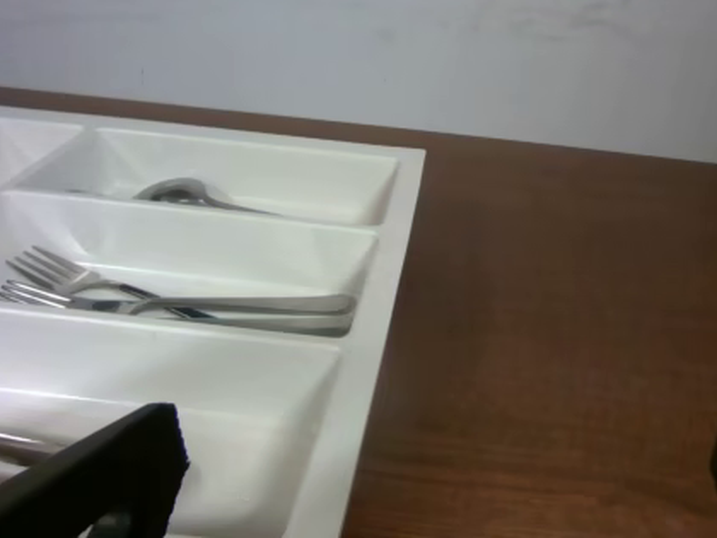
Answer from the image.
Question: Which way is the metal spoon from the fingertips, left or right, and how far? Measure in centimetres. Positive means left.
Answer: 20.7

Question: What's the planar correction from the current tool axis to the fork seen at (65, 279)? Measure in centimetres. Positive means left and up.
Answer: [24.4, -10.5]

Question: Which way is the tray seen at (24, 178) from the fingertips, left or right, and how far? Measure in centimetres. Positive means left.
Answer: 28.6

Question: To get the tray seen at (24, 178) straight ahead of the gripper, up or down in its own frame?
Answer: down

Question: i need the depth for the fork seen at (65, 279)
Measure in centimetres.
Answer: 35.3

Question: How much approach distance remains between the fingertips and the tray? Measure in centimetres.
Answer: 27.9

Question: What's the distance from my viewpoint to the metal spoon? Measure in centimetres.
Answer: 43.7

